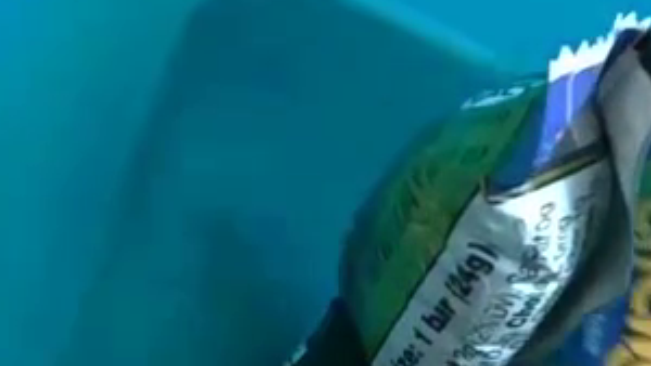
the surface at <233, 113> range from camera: 12 centimeters
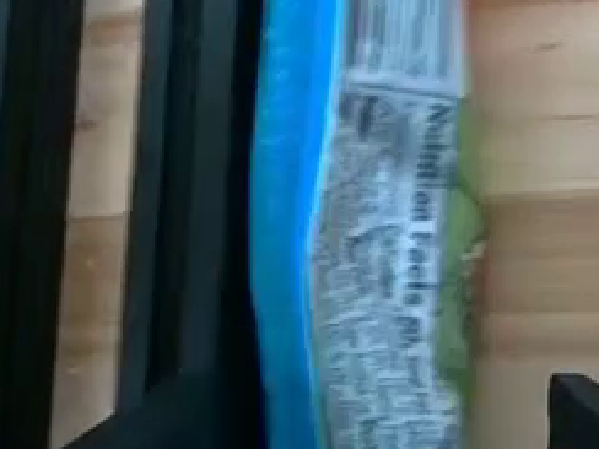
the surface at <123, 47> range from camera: 17 centimeters
